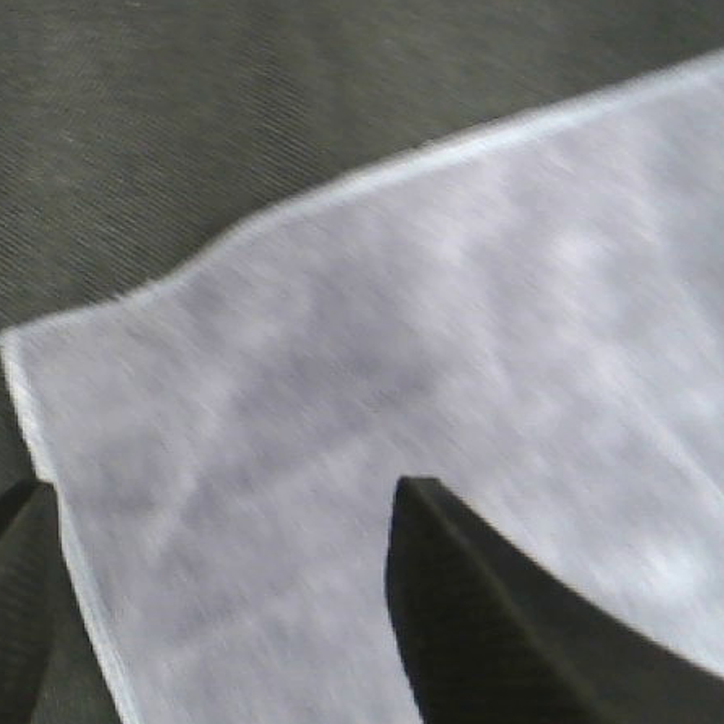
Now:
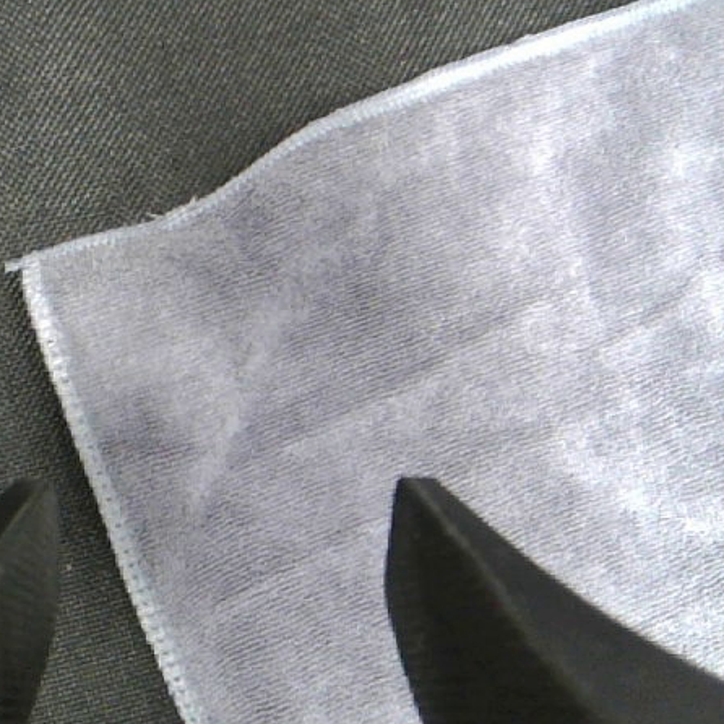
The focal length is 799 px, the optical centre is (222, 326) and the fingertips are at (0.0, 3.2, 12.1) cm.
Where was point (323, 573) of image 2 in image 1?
[270, 623]
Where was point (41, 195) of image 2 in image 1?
[23, 279]
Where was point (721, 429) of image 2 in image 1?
[619, 488]
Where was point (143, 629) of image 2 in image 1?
[104, 677]
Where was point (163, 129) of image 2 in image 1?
[129, 223]
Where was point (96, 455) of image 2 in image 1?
[64, 511]
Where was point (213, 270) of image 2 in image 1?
[170, 344]
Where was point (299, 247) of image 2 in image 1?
[246, 325]
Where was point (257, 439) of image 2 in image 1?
[209, 495]
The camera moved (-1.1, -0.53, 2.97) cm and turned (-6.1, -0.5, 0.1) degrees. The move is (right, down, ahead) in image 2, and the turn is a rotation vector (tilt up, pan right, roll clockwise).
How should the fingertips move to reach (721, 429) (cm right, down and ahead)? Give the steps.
Match in image 1: (619, 488)
Lens distortion: small
With the camera's turn undone = (619, 488) rotated by (6.1, 0.5, -0.1) degrees = (622, 401)
Disparity in x = 622 - 721 = -99 px
Pixels from centre = 622 - 222 = 400 px
Depth = (focal length · move right - pixels from centre · move ahead) / disparity = (799 · (-1.1) - 400 · 2.97) / (-99) = (-878.9 - 1188) / (-99) = -2066.9 / (-99) = 20.9 cm
Right of the camera ≈ 12.9 cm
Down from the camera ≈ 2.7 cm
From the fingertips = (right, down, depth) - fingertips = (12.9, 2.7, 20.9) - (0.0, 3.2, 12.1) = (12.9, -0.5, 8.8) cm
Would closing now pinch that exact spot? no
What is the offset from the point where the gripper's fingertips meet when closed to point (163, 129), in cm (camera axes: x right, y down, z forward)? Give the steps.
Match in image 1: (129, 223)
Lens distortion: small
With the camera's turn undone = (129, 223) rotated by (6.1, 0.5, -0.1) degrees = (134, 135)
Disparity in x = 134 - 163 = -29 px
Pixels from centre = 134 - 222 = -88 px
Depth = (focal length · move right - pixels from centre · move ahead) / disparity = (799 · (-1.1) - (-88) · 2.97) / (-29) = (-878.9 - (-261.36)) / (-29) = -617.54 / (-29) = 21.3 cm
Right of the camera = (x - centre x) · depth / focal length = (163 - 222) · 21.3 / 799 = -1.6 cm
Down from the camera = (y - centre y) · depth / focal length = (129 - 326) · 21.3 / 799 = -5.3 cm
From the fingertips = (right, down, depth) - fingertips = (-1.6, -5.3, 21.3) - (0.0, 3.2, 12.1) = (-1.6, -8.5, 9.2) cm
Would closing now pinch that exact spot? no
